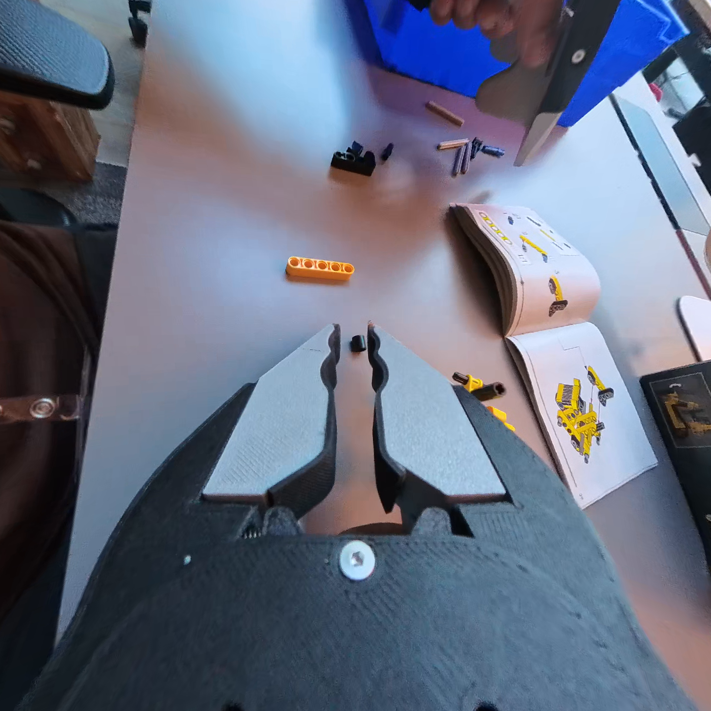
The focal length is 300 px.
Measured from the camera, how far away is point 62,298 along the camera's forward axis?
0.221m

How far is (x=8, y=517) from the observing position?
0.162m

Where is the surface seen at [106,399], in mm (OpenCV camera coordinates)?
(-104, 18, 125)

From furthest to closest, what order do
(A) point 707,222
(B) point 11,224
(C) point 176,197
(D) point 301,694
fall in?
1. (A) point 707,222
2. (B) point 11,224
3. (C) point 176,197
4. (D) point 301,694

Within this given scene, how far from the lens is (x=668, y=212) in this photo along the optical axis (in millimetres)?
406

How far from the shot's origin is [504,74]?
20.1 centimetres

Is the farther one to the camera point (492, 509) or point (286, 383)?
point (286, 383)

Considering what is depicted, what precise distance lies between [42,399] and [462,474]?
0.239 m

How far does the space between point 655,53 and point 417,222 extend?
31.9 cm

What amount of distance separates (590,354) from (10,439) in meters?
0.385

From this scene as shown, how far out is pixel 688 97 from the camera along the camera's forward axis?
303.7 cm

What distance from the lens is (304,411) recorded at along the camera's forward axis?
85 millimetres

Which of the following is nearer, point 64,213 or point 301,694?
point 301,694

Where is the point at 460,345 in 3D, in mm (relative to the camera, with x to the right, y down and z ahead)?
(71, -7, 200)

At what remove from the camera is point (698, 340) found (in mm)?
309

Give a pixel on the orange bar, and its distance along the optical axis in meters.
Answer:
(319, 269), 0.171 meters

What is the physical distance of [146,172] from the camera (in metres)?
0.162
